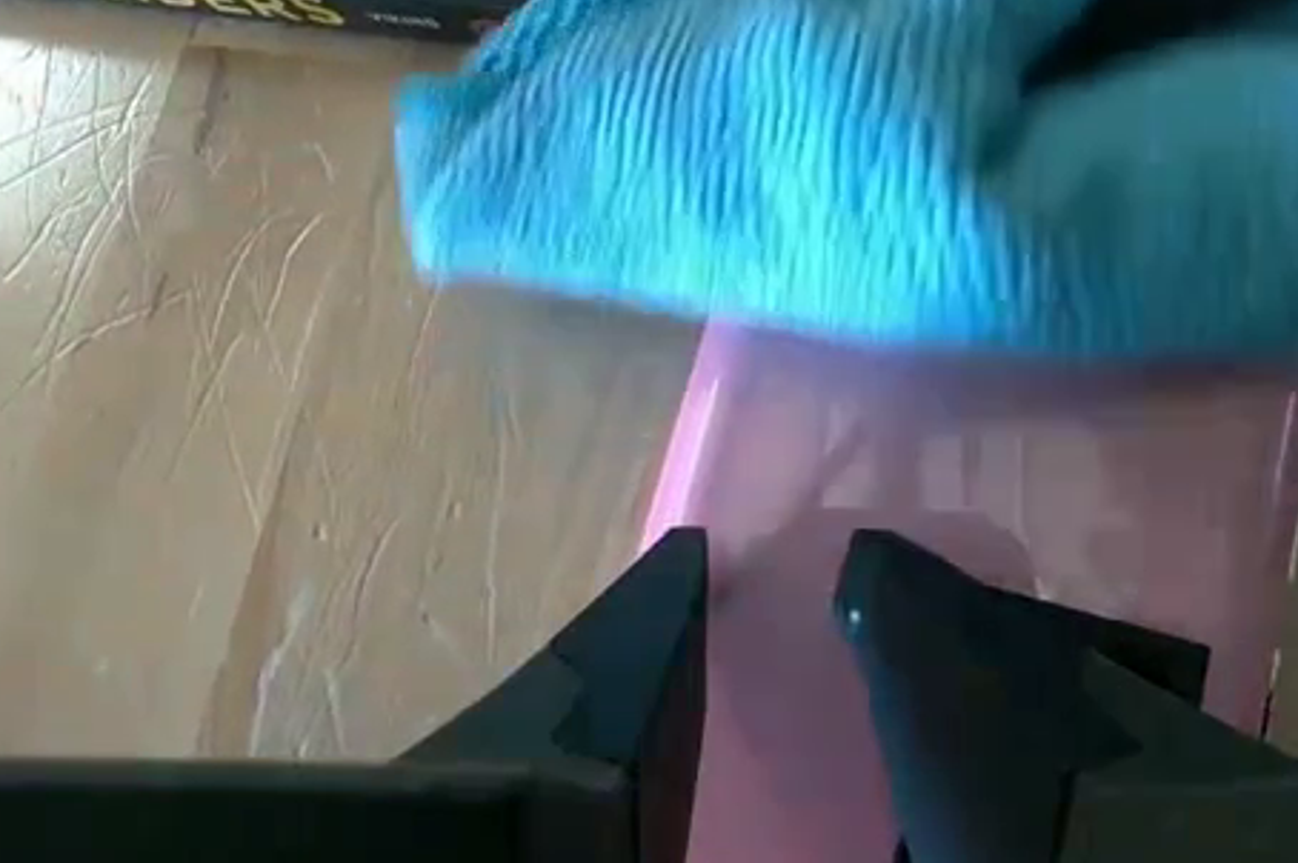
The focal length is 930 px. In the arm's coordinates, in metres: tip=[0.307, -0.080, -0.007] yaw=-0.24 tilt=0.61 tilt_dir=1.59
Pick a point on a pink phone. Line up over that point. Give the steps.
Pink phone: at (973, 501)
Spot straight below the gripper: (778, 571)
Offset right in the picture ≈ 0.023 m
Offset up in the picture ≈ 0.008 m
Picture right, in the arm's axes = (cos(yaw), sin(yaw)) = (cos(-0.24), sin(-0.24)) = (0.971, -0.238)
Picture up, in the arm's axes = (-sin(yaw), cos(yaw)) = (0.238, 0.971)
Move = offset right * picture right + offset up * picture up = 0.023 * (0.971, -0.238) + 0.008 * (0.238, 0.971) = (0.024, 0.002) m
Target = tip + move = (0.307, -0.080) + (0.024, 0.002) = (0.331, -0.078) m
Distance to move = sqrt(0.024^2 + 0.002^2) = 0.024 m
Already lined up (within 0.02 m)? 0.024 >= 0.02, so no
